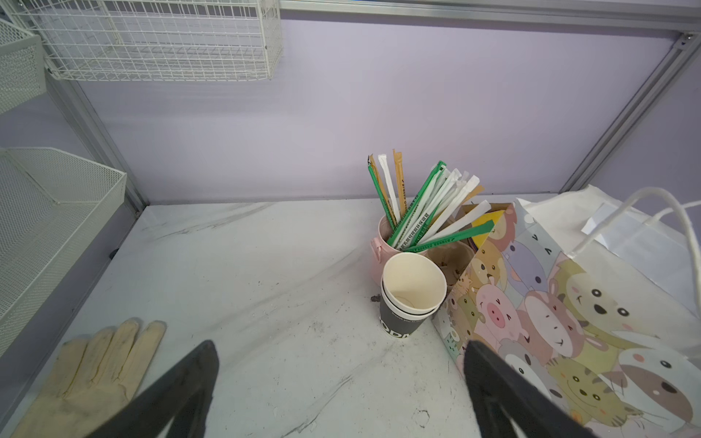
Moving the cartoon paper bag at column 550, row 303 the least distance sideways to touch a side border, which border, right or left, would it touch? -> right
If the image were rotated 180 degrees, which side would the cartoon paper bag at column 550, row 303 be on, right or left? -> left
